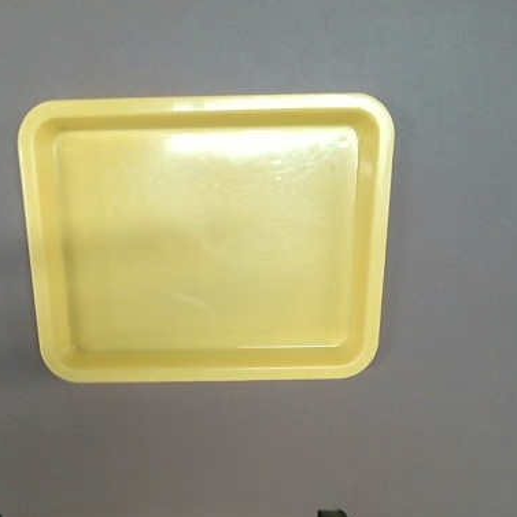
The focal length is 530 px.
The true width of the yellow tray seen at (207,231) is 329 millimeters.
